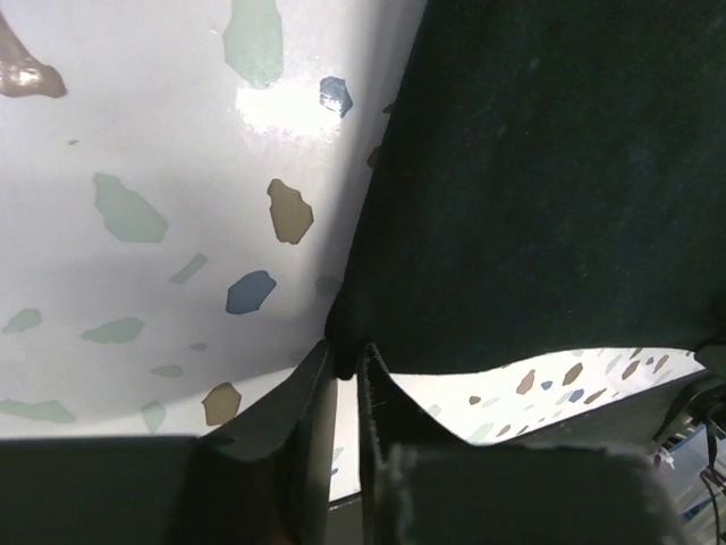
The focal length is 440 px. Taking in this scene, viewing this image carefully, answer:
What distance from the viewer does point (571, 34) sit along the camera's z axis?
11.8 centimetres

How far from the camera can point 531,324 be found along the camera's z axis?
188mm

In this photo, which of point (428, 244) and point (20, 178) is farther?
point (428, 244)

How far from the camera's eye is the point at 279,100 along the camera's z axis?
0.10m

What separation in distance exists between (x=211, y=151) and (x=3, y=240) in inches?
1.76

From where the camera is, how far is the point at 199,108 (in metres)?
0.09

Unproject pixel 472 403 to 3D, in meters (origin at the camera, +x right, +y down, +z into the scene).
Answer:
(0.051, 0.064, 0.222)

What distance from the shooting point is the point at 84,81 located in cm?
7.9

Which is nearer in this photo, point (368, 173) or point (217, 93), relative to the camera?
point (217, 93)

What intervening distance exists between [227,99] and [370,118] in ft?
0.11

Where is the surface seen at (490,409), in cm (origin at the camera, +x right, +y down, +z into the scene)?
(6.4, 7.1, 23.5)

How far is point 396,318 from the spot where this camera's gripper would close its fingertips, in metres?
0.02

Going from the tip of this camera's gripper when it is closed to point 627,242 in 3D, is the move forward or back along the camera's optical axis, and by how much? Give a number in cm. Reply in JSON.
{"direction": "forward", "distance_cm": 3.5}

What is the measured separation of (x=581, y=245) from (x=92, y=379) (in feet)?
0.56

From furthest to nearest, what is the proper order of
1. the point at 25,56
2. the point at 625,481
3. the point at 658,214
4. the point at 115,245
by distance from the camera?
the point at 658,214 → the point at 115,245 → the point at 25,56 → the point at 625,481

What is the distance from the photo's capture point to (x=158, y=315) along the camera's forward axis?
11.4 centimetres

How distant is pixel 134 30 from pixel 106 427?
0.351 feet

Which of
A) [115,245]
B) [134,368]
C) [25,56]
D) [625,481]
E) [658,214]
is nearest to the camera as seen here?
[625,481]

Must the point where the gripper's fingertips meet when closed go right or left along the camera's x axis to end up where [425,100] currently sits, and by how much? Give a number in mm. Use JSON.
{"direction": "right", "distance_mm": 22}

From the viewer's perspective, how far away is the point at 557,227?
0.16 m

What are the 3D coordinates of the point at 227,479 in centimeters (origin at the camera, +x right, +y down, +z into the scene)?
(-1.2, 1.7, 3.7)

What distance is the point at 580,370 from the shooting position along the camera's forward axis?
260 mm

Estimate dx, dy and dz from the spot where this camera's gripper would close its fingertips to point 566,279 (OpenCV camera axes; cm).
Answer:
(8.9, -2.3, 3.2)

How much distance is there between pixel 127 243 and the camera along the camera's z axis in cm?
10.0

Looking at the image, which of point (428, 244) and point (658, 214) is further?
point (658, 214)

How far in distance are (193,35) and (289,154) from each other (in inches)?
1.23

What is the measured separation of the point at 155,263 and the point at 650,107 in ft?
0.52
